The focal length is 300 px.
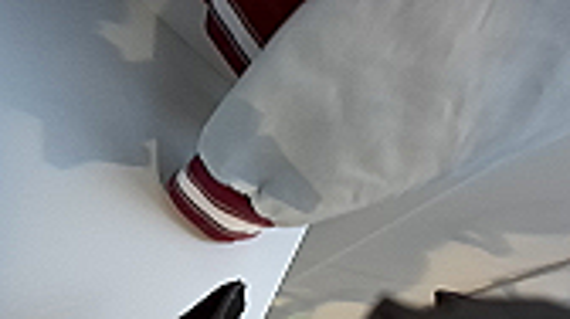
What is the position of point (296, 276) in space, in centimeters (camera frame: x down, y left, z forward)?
(18.4, -2.7, 51.6)

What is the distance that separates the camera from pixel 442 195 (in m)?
0.352

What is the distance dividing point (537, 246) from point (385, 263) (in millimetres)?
180

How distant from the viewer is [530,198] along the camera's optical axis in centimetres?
32.6

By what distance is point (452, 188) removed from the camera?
1.123ft

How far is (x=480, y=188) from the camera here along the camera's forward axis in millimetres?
333

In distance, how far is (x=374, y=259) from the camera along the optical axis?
17.46 inches

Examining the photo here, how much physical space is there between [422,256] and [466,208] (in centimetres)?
9.8

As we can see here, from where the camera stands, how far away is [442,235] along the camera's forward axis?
38.6cm

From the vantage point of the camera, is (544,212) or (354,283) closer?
(544,212)

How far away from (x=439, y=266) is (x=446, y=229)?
7.2 cm

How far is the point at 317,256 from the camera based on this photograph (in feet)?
1.554

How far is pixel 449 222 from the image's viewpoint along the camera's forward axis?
371 millimetres

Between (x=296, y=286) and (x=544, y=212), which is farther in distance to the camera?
(x=296, y=286)

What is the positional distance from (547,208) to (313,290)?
0.347 m

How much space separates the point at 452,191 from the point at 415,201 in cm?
4.2

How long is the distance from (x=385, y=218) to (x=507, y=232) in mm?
138

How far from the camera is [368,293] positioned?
491mm

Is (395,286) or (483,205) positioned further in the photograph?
(395,286)

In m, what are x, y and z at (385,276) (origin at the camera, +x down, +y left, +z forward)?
(0.163, -0.157, 0.457)

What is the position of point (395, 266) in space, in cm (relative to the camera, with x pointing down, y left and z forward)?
(14.2, -16.6, 44.0)
